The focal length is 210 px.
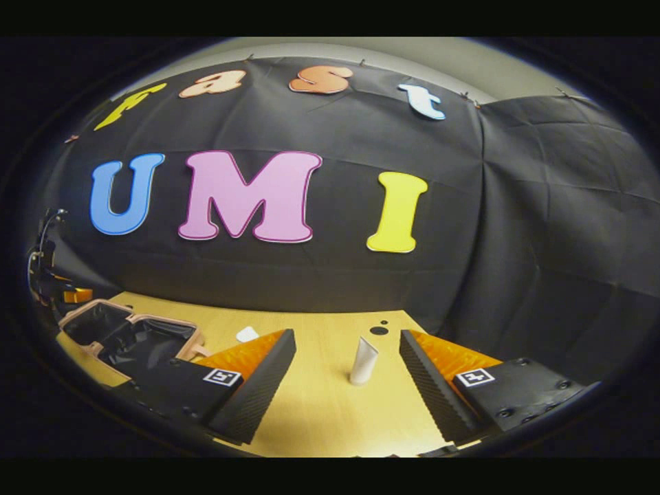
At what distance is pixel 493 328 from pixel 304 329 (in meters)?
0.69

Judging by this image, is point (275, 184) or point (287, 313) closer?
point (275, 184)

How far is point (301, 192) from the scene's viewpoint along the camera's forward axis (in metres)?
0.52

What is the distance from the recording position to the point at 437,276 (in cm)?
67.7

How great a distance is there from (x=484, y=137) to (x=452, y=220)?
0.51 meters

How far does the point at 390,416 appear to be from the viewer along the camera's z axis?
0.23 metres

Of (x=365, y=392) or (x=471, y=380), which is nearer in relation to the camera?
(x=471, y=380)

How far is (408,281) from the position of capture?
657mm

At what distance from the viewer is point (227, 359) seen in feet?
0.29

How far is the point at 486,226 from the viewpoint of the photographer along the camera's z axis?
2.020 ft

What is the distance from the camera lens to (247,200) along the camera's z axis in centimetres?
49.5

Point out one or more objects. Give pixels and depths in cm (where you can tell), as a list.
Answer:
- black cloth wall (332, 275): 60.7 cm
- open suitcase (112, 323)
- white tube (363, 361): 30.9 cm
- wooden table (318, 412): 23.7 cm

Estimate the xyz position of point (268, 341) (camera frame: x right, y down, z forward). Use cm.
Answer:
(-4.3, 7.0, 12.1)

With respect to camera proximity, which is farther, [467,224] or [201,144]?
[467,224]

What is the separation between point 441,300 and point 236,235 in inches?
30.60

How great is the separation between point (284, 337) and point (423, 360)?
91 mm

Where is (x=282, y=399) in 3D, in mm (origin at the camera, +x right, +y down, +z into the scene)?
(-95, 304, 263)

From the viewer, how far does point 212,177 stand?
45.3 cm
